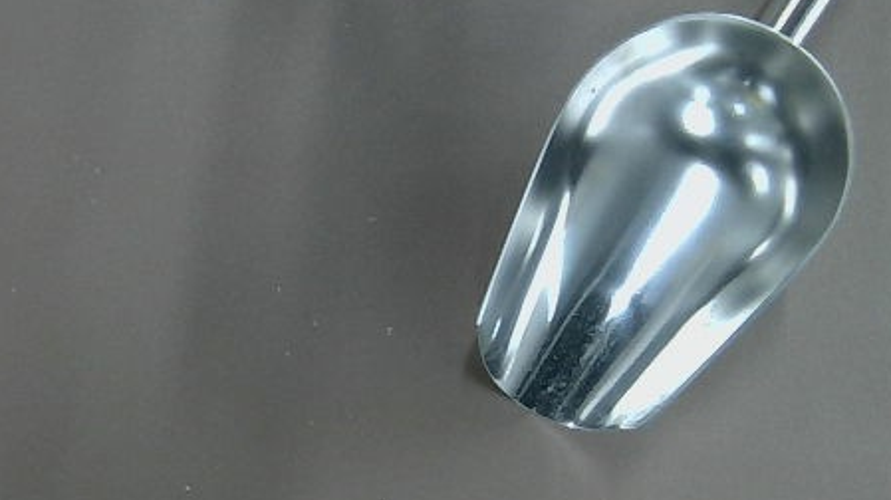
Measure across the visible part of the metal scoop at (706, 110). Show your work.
Real span ≈ 9.1 cm
Edge pixels: (632, 38), (829, 231)
Apparent span = √((829 − 632)² + (231 − 38)²) = 276 px
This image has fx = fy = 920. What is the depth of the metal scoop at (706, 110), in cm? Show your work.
Distance = focal length × real span ÷ apparent span = 920 × 9.1 ÷ 276 = 30.3 cm
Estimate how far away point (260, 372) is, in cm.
33.4
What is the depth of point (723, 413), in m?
0.331
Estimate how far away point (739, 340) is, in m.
0.335
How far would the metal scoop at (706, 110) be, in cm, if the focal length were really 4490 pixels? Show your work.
Distance = focal length × real span ÷ apparent span = 4490 × 9.1 ÷ 276 = 148.0 cm
